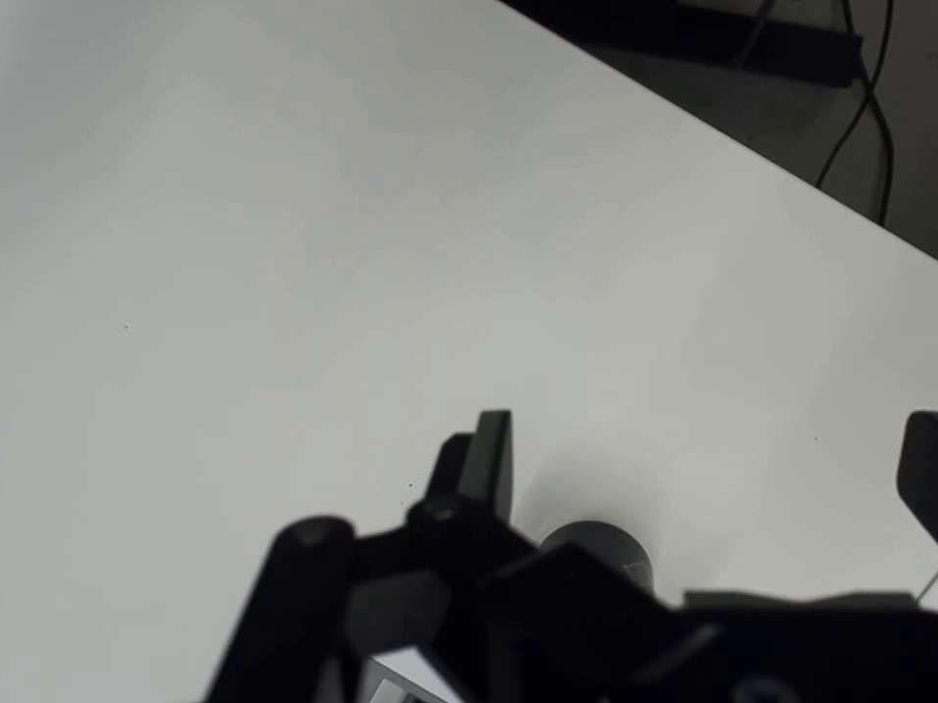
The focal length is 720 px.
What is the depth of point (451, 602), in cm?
11.3
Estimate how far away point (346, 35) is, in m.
0.430
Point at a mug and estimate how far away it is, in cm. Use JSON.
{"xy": [614, 544], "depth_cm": 44.9}
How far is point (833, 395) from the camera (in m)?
0.441
